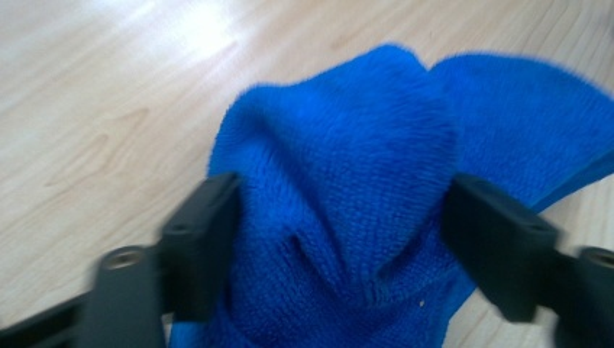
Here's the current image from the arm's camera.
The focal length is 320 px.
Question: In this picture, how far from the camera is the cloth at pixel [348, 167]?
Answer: 8.1 cm

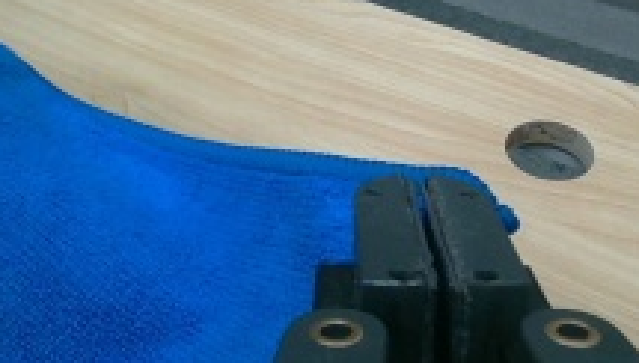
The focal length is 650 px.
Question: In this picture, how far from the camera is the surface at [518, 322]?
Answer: 7.5 cm

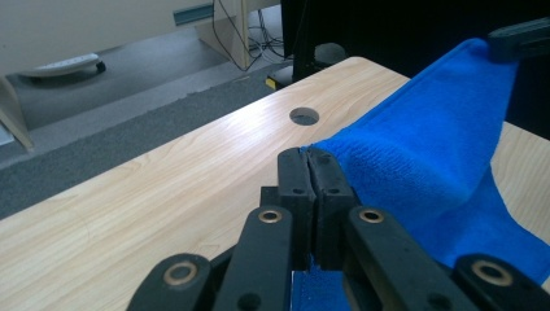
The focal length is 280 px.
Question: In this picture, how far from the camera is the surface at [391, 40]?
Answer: 129.4 cm

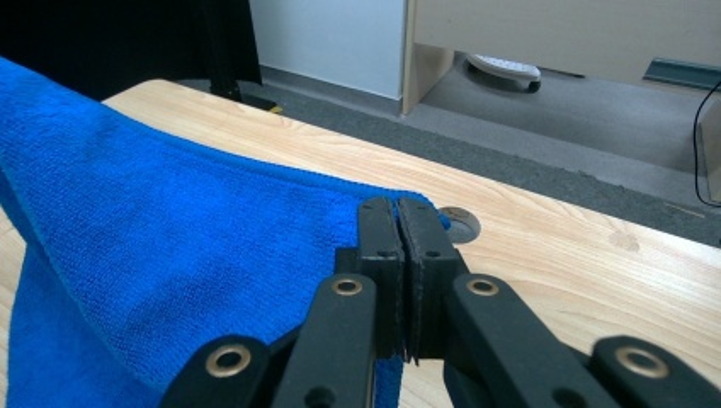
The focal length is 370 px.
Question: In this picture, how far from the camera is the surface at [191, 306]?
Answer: 11.7 cm

